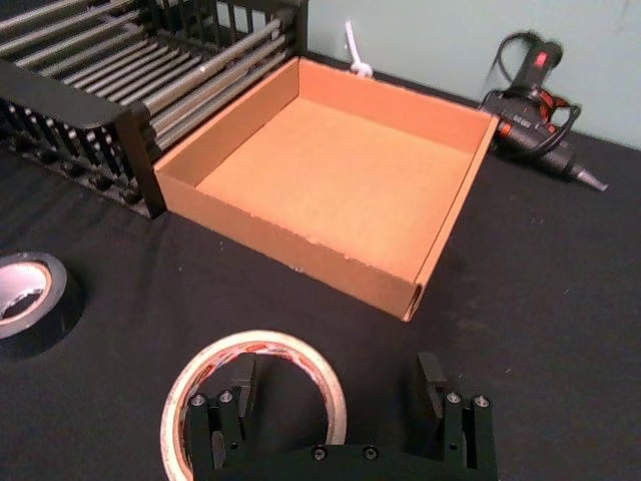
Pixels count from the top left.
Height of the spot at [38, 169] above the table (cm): 0
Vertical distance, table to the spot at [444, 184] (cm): 0
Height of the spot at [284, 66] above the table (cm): 4
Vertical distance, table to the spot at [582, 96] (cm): 3
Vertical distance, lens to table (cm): 22
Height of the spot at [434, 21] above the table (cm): 6
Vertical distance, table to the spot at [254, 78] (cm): 5
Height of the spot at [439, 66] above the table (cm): 2
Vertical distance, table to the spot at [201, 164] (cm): 2
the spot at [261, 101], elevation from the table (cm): 3
